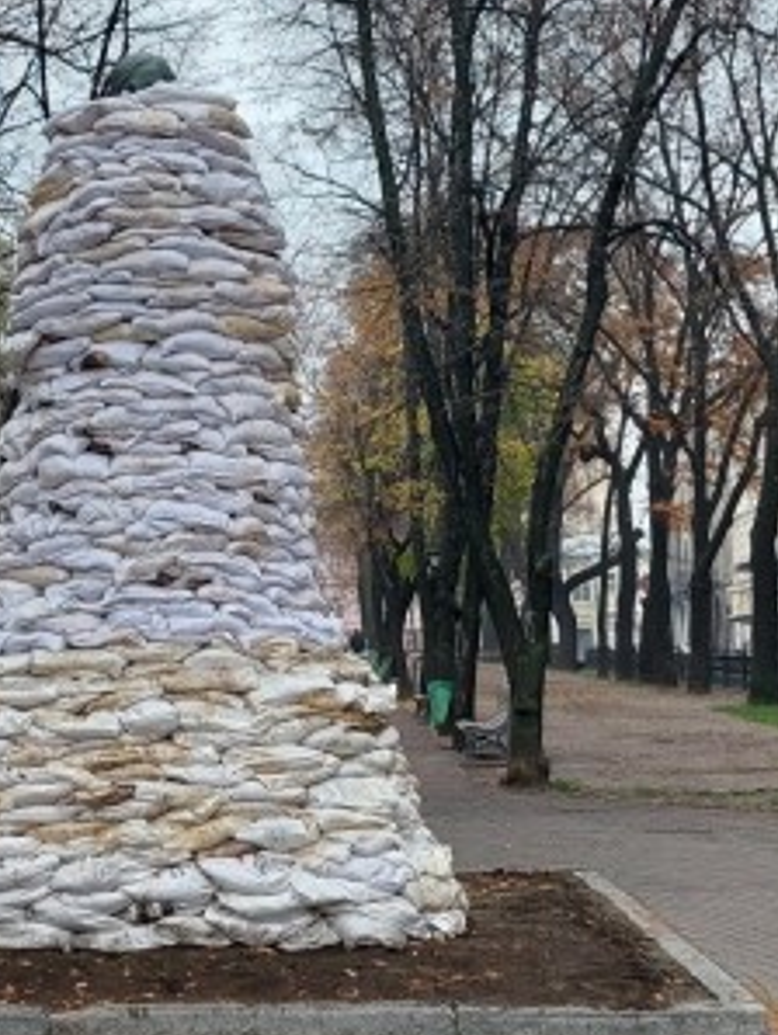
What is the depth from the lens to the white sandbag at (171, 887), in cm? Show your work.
Edge pixels: (131, 891), (209, 883)
Actual span parallel to the image plane ≈ 33.0 cm
Apparent span = √((209 − 131)² + (891 − 883)²) = 78 px
Focal length ≈ 2080 px
Distance = focal length × actual span / apparent span = 2080 × 33.0 / 78 = 880.0 cm
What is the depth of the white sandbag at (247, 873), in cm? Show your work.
Edge pixels: (204, 875), (285, 873)
Actual span parallel to the image plane ≈ 34.2 cm
Apparent span = √((285 − 204)² + (875 − 873)²) = 81 px
Distance = focal length × actual span / apparent span = 2080 × 34.2 / 81 = 878.2 cm
